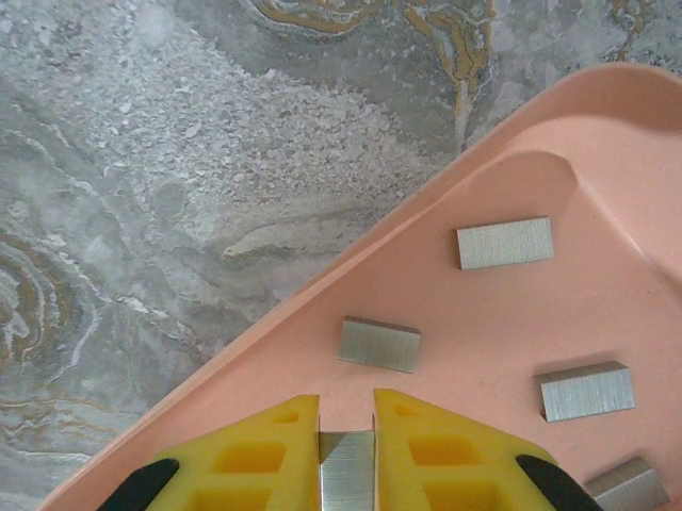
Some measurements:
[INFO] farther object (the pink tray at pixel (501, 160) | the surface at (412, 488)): the pink tray at pixel (501, 160)
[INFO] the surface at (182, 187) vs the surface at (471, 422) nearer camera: the surface at (471, 422)
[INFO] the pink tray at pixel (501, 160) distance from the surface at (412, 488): 98 millimeters
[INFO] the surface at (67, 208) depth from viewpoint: 133 millimeters
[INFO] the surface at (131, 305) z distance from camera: 134 millimeters
